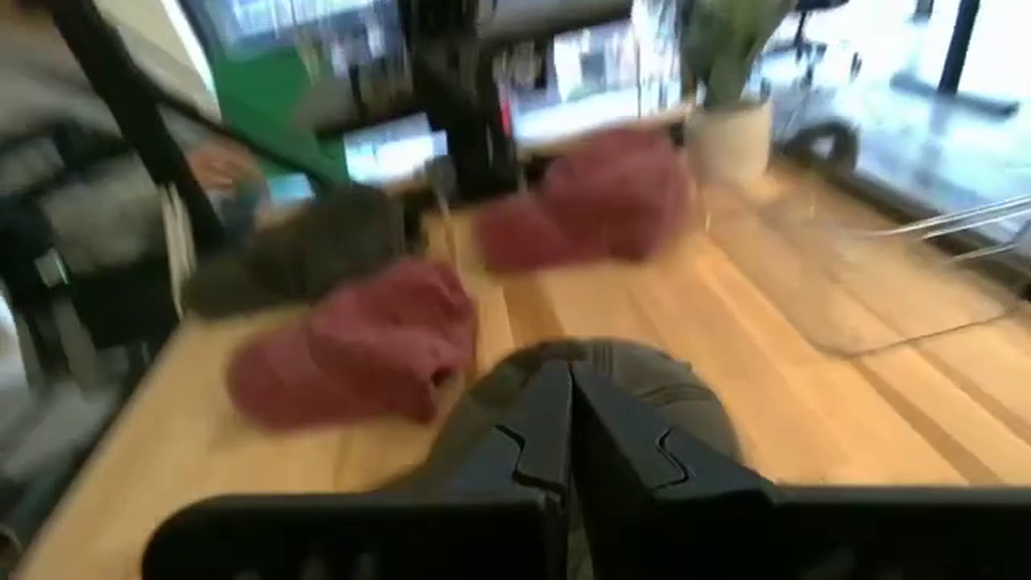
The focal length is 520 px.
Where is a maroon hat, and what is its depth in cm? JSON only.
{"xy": [356, 364], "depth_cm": 39.5}
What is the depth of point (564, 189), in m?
0.54
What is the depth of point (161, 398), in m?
0.48
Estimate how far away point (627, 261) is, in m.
0.52
